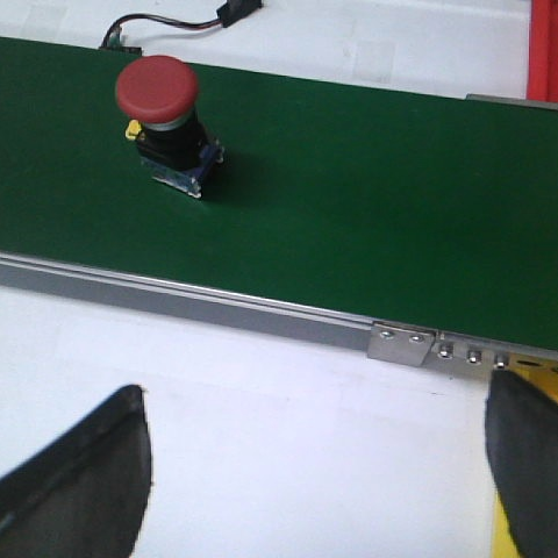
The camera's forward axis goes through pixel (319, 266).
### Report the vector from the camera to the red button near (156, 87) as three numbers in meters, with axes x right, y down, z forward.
-0.077, -0.085, 0.273

